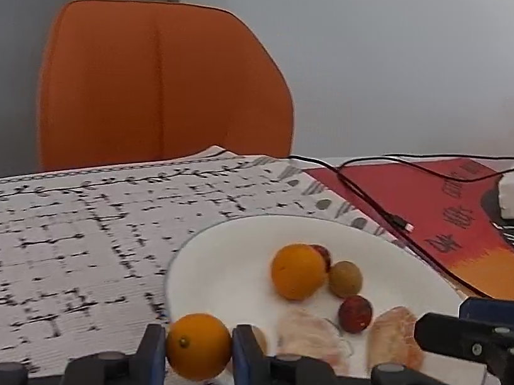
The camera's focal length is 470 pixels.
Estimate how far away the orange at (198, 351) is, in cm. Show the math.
Actual size ≈ 2.1 cm
Endpoints: (198, 313), (198, 380)
Apparent size = 380 - 313 = 67 px
Depth = focal length * actual size / apparent size = 470 * 2.1 / 67 = 14.7 cm
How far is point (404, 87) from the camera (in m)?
0.927
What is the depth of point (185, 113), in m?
0.808
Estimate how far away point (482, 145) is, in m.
0.795
